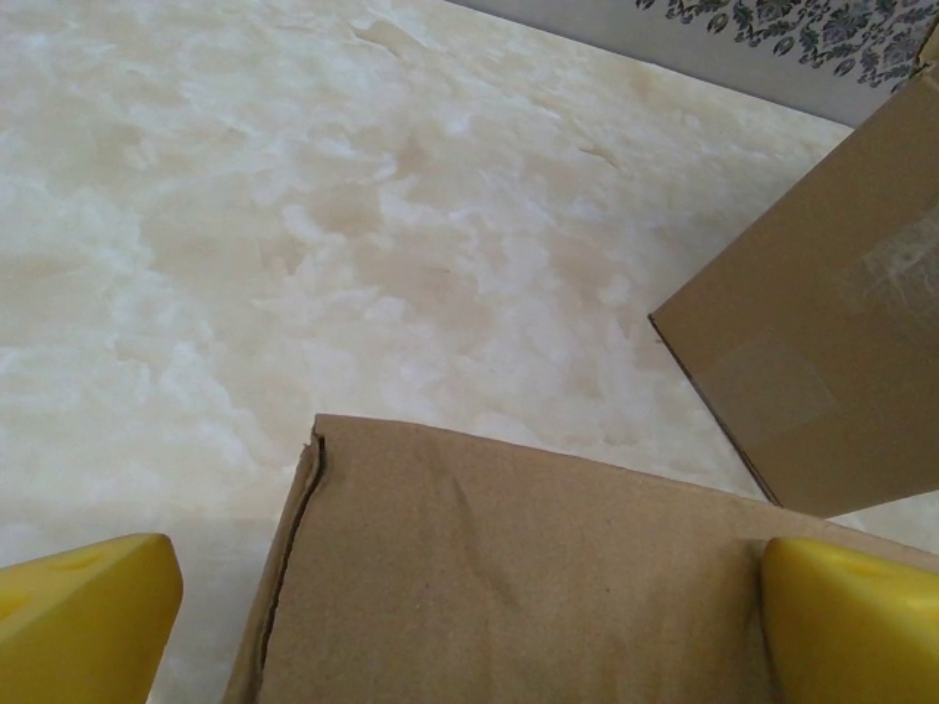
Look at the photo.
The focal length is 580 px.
Operator: Tell me the sideways distance I'd have to cover to line up with the closed cardboard box at [514, 588]. Give it in cm.
Robot: right by 0.8 cm
Operator: Up or down from the gripper's aim in the wrist cam: how far to the closed cardboard box at [514, 588] in cm?
Robot: down by 0.3 cm
Operator: Tell me how far into the scene the closed cardboard box at [514, 588] sits, measured from the camera.
A. 4.8 cm
B. 3.4 cm
C. 9.4 cm
D. 6.7 cm
Robot: C. 9.4 cm
